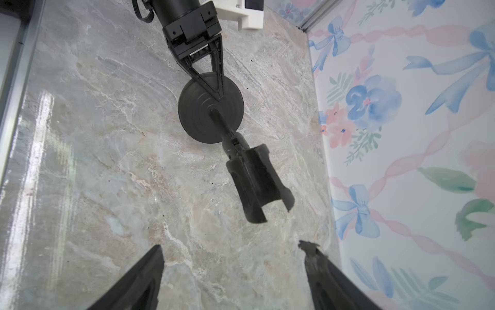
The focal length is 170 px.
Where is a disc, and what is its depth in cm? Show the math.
Location: (196, 101)
Edge pixels: (178, 113), (243, 108)
Span in pixels = √((243 - 178)² + (113 - 108)²) = 65 px
Real span ≈ 10.9 cm
Distance from the camera = focal length × real span / span in pixels = 170 × 10.9 / 65 = 28.5 cm
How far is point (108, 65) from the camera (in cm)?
30.1
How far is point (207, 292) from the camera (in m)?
0.320
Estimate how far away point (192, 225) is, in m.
0.326
